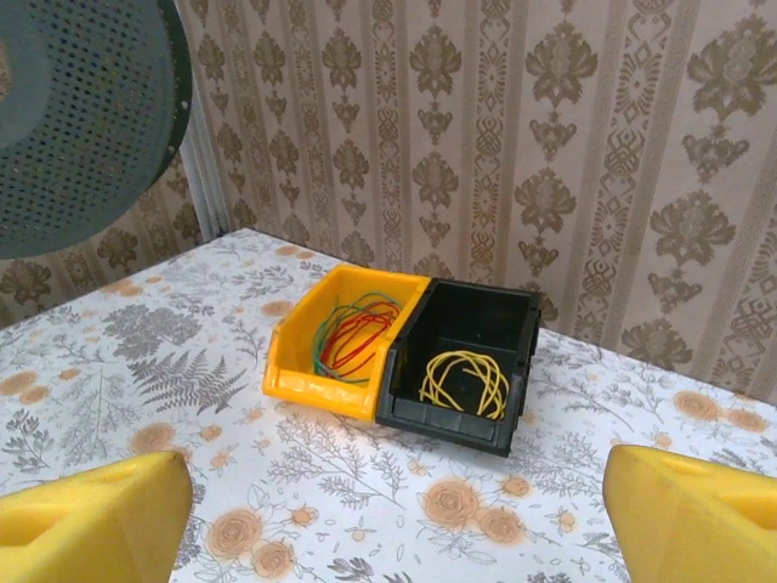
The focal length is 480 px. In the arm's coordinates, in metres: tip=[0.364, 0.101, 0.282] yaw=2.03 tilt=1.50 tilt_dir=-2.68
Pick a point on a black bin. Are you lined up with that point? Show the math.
Black bin: at (449, 419)
Where the gripper would land if it went straight down: below the image
Error right in the image ≈ 0.043 m
Error up in the image ≈ 0.240 m
Image right, in the arm's axes = (cos(yaw), sin(yaw)) = (cos(2.03), sin(2.03)) = (-0.443, 0.896)
Image up, in the arm's axes = (-sin(yaw), cos(yaw)) = (-0.896, -0.443)
Move = error right * image right + error up * image up = 0.043 * (-0.443, 0.896) + 0.240 * (-0.896, -0.443) = (-0.234, -0.068) m
New position = tip + move = (0.364, 0.101) + (-0.234, -0.068) = (0.130, 0.033) m
Length of the move = sqrt((-0.234)^2 + (-0.068)^2) = 0.244 m
Lined up (within 0.02 m)? 0.244 >= 0.02, so no
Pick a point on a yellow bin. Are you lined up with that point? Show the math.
Yellow bin: at (310, 389)
Where the gripper would land if it went straight down: below the image
Error right in the image ≈ -0.085 m
Error up in the image ≈ 0.286 m
Image right, in the arm's axes = (cos(yaw), sin(yaw)) = (cos(2.03), sin(2.03)) = (-0.443, 0.896)
Image up, in the arm's axes = (-sin(yaw), cos(yaw)) = (-0.896, -0.443)
Move = error right * image right + error up * image up = -0.085 * (-0.443, 0.896) + 0.286 * (-0.896, -0.443) = (-0.219, -0.203) m
New position = tip + move = (0.364, 0.101) + (-0.219, -0.203) = (0.145, -0.102) m
Length of the move = sqrt((-0.219)^2 + (-0.203)^2) = 0.299 m
Lined up (within 0.02 m)? 0.299 >= 0.02, so no
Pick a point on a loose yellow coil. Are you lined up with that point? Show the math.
Loose yellow coil: at (461, 383)
Where the gripper would land if it went straight down: below the image
Error right in the image ≈ 0.066 m
Error up in the image ≈ 0.325 m
Image right, in the arm's axes = (cos(yaw), sin(yaw)) = (cos(2.03), sin(2.03)) = (-0.443, 0.896)
Image up, in the arm's axes = (-sin(yaw), cos(yaw)) = (-0.896, -0.443)
Move = error right * image right + error up * image up = 0.066 * (-0.443, 0.896) + 0.325 * (-0.896, -0.443) = (-0.320, -0.085) m
New position = tip + move = (0.364, 0.101) + (-0.320, -0.085) = (0.044, 0.016) m
Length of the move = sqrt((-0.320)^2 + (-0.085)^2) = 0.331 m
Lined up (within 0.02 m)? 0.331 >= 0.02, so no
